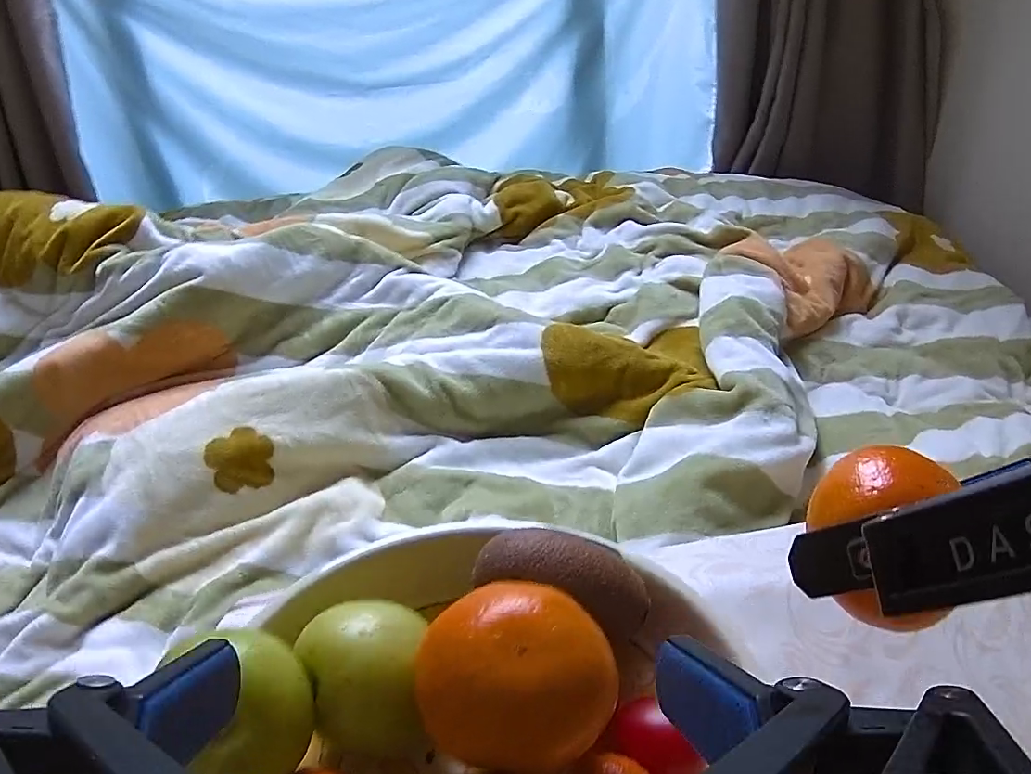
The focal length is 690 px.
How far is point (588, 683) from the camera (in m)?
0.176
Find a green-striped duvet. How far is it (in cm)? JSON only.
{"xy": [130, 420], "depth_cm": 63.8}
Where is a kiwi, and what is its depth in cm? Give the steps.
Location: (567, 562)
Edge pixels: (485, 545), (648, 609)
Apparent size = √((648 − 485)² + (609 − 545)²) = 175 px
Physical size ≈ 6.1 cm
Depth = focal length × physical size ÷ apparent size = 690 × 6.1 ÷ 175 = 24.1 cm
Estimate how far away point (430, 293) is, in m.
0.753
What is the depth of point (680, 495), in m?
0.479
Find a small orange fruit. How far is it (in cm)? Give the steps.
Location: (516, 672)
Edge pixels: (415, 664), (617, 690)
Apparent size = √((617 − 415)² + (690 − 664)²) = 204 px
Physical size ≈ 5.6 cm
Depth = focal length × physical size ÷ apparent size = 690 × 5.6 ÷ 204 = 18.9 cm
